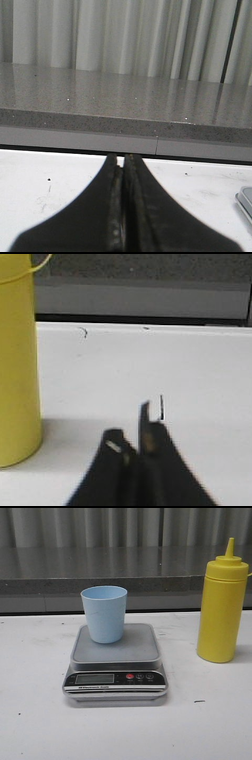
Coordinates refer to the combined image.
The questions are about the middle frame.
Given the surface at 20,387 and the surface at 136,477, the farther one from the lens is the surface at 20,387.
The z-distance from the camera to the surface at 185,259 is 55.2 cm.
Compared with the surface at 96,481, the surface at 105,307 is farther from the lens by 51.1 cm.
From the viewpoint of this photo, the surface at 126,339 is 57.2 cm away.
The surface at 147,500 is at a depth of 8.8 cm.
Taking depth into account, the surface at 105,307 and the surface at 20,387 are 25.4 cm apart.
